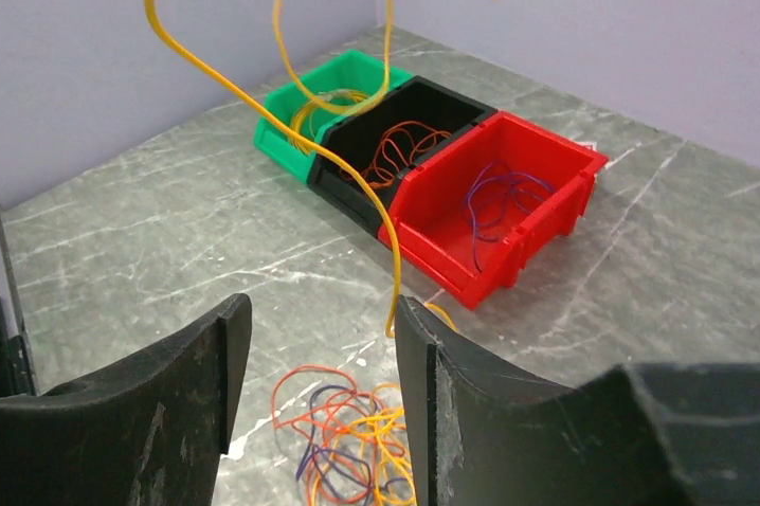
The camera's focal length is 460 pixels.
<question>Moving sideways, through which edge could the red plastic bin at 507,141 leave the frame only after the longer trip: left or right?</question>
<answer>left</answer>
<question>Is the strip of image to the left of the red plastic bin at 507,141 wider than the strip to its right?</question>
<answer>yes</answer>
